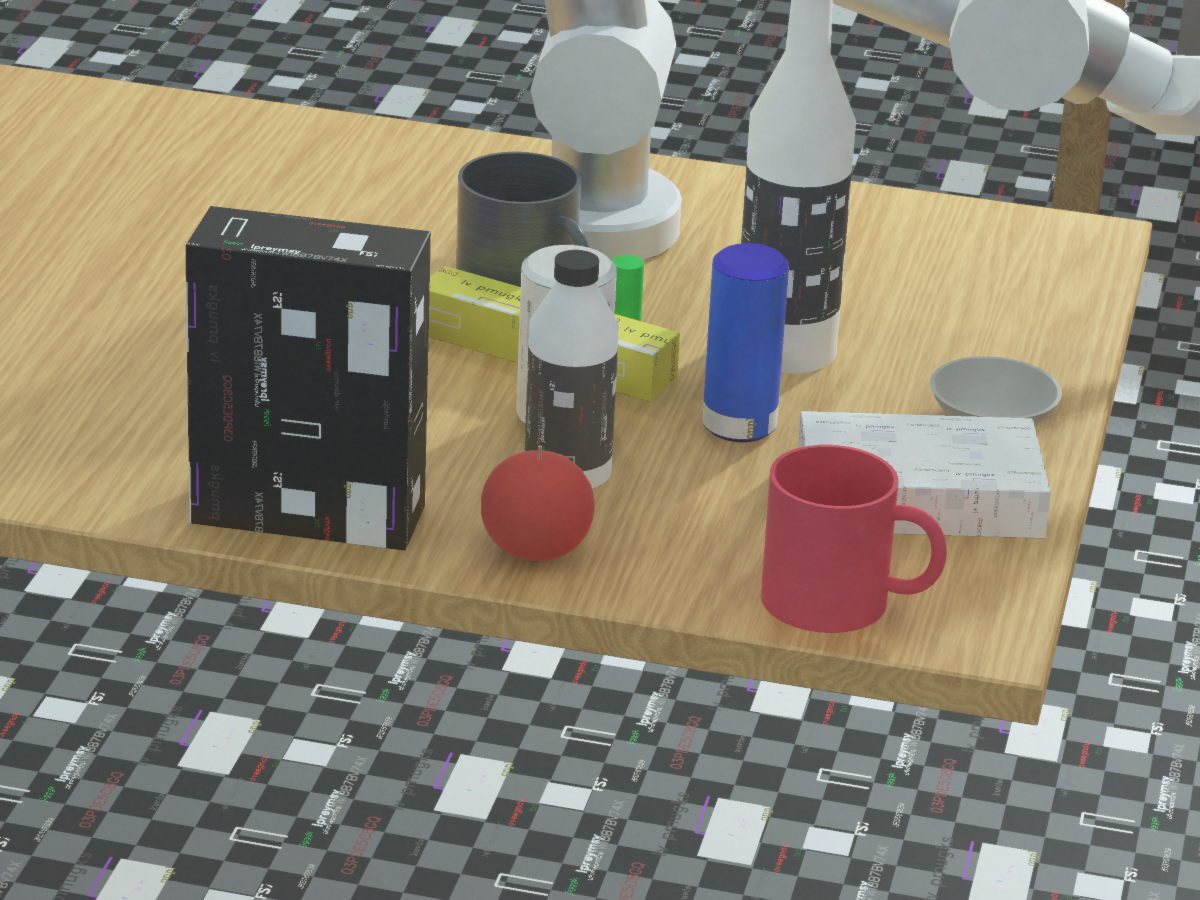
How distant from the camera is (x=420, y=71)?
4.742m

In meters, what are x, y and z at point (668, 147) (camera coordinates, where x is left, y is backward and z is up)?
(-0.088, -4.563, 0.387)

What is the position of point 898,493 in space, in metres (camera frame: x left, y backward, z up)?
(-0.200, -2.396, -0.029)

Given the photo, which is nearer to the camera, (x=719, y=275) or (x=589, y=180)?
(x=719, y=275)

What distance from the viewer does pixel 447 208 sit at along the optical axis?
111.26 inches

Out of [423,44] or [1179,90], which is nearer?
[1179,90]

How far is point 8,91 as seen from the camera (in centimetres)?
298.7

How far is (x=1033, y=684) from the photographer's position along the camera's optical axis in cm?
225.6

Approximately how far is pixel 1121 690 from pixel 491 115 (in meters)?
1.468

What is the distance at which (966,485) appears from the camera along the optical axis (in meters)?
2.399

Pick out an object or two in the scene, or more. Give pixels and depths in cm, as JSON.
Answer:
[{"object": "mug", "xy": [837, 539], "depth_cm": 226.5}, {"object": "bottle", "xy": [573, 369], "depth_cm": 239.8}]

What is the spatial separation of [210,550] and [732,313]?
15.67 inches

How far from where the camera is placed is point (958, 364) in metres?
2.576

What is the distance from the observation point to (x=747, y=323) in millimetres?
2464

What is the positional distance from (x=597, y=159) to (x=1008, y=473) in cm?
48.2

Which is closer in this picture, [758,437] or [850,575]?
[850,575]

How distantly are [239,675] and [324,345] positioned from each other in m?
1.196

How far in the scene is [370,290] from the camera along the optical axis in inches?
89.59
